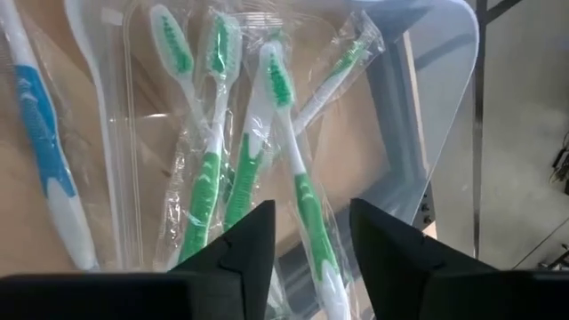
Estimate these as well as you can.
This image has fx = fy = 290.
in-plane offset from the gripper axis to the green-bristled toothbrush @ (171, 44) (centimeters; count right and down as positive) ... [-6, -6]
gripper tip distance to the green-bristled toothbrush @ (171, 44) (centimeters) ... 9
